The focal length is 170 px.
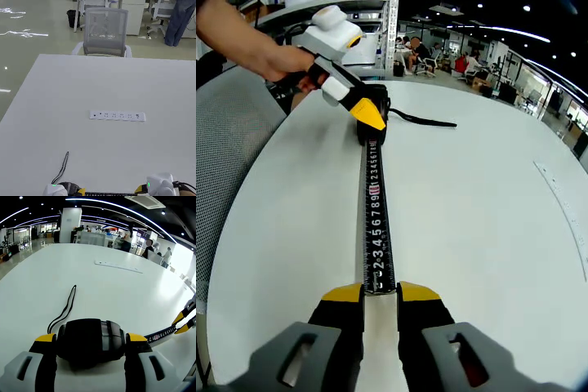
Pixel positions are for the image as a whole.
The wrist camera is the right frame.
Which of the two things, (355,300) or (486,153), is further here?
(486,153)

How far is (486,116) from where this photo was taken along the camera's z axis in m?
0.417

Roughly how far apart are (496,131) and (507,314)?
0.396 meters

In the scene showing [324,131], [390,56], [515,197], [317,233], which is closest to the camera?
[317,233]

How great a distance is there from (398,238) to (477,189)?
133 mm

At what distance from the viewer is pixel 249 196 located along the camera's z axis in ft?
0.585

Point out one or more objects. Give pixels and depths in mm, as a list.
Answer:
- case (376,99): 248 mm
- blade (375,204): 167 mm

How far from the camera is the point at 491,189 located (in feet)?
0.728

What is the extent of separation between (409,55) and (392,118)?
14.487ft

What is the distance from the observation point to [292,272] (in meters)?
0.131

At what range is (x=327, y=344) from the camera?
0.042 meters

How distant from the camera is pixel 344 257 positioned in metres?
0.148

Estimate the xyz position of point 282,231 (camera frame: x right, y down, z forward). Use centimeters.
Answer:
(-11.6, 3.8, 15.6)

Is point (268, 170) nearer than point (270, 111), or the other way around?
point (268, 170)

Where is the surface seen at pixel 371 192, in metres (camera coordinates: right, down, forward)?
(-0.021, -0.004, 0.177)

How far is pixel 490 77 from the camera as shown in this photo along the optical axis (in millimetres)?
3464

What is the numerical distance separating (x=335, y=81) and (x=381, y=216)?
213 millimetres

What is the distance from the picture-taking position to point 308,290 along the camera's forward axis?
12.3cm
